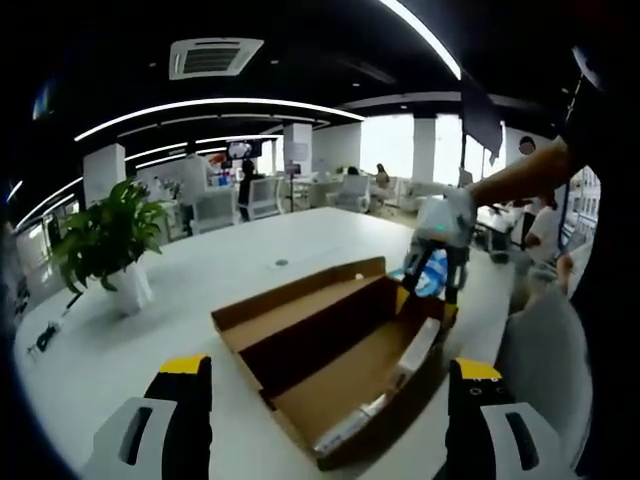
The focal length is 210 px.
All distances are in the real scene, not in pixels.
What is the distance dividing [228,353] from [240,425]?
141mm

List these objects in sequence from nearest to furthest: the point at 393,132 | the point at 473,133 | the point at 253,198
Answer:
1. the point at 473,133
2. the point at 253,198
3. the point at 393,132

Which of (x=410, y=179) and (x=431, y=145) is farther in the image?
(x=410, y=179)

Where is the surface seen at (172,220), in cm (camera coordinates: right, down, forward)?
(-267.7, -73.5, 279.1)

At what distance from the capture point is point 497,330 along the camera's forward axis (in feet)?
1.132

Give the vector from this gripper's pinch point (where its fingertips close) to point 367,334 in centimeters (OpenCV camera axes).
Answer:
(6.9, 7.9, 24.6)

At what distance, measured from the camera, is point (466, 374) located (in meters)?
0.071

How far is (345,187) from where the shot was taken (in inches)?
125.17

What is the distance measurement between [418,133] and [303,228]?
4.361 m

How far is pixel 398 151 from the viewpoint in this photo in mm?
4234

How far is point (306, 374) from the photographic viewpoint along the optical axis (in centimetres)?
28.9

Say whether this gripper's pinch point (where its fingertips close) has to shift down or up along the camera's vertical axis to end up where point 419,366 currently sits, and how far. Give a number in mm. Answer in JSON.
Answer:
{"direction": "down", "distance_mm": 79}

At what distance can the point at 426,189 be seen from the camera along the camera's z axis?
4.065m

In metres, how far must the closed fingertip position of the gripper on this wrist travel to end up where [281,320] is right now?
0.197

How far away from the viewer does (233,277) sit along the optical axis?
552 millimetres

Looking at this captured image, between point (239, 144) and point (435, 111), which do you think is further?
point (435, 111)

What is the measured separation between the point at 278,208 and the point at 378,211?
2.509 metres

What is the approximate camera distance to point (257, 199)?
2456mm

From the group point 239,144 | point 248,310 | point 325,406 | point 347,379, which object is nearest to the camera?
point 325,406

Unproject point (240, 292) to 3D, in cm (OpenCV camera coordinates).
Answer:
(-22.5, 7.1, 49.0)

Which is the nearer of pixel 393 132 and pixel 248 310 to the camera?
pixel 248 310

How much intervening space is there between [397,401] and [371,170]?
536.7 cm

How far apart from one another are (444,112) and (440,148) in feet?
2.771

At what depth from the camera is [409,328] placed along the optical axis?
0.374 meters

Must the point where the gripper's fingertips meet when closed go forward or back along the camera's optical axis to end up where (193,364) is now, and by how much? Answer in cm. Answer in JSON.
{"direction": "back", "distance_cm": 4.3}

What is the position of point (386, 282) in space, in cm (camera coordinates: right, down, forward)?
(10.4, 3.5, 38.7)

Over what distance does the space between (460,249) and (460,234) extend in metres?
0.037
